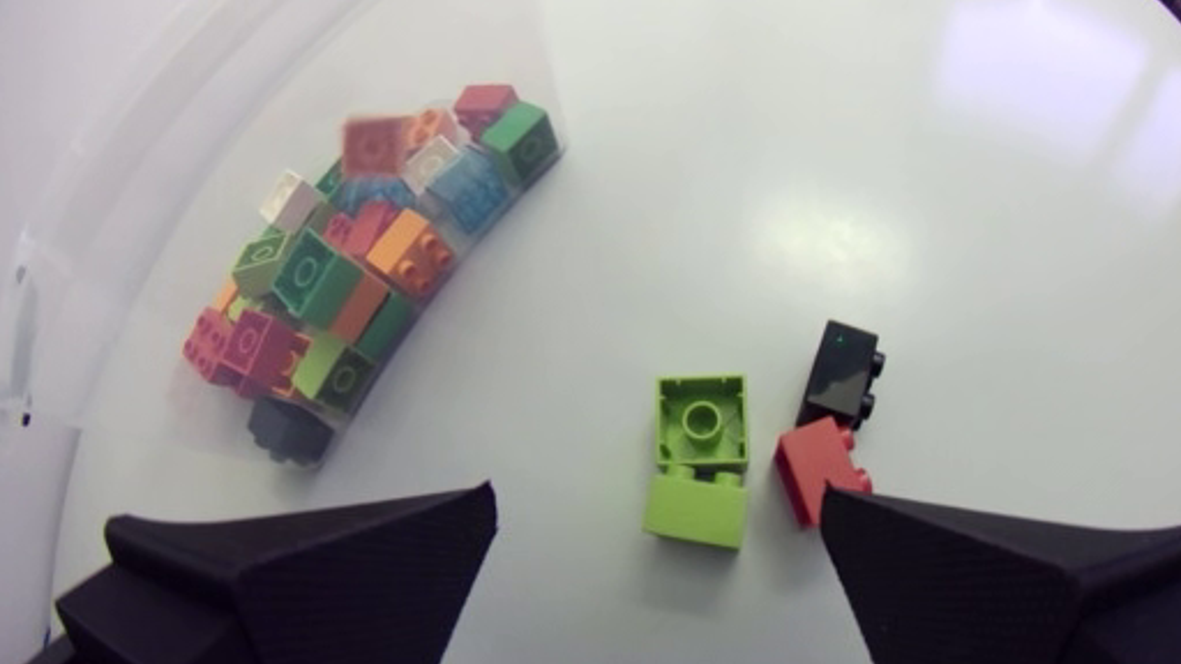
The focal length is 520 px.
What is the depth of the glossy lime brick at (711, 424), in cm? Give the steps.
Real size: about 3.2 cm
Edges: (658, 424), (746, 424)
Size in pixels = 746 - 658 = 88 px
Distance from the camera = focal length * real size / size in pixels = 520 * 3.2 / 88 = 18.9 cm
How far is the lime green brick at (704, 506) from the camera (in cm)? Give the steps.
Real size: about 3.0 cm
Edges: (649, 498), (745, 512)
Size in pixels = sqrt((745 - 649)^2 + (512 - 498)^2) = 97 px
Distance from the camera = focal length * real size / size in pixels = 520 * 3.0 / 97 = 16.1 cm
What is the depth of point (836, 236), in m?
0.22
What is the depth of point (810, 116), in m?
0.25
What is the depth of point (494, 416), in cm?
21.5
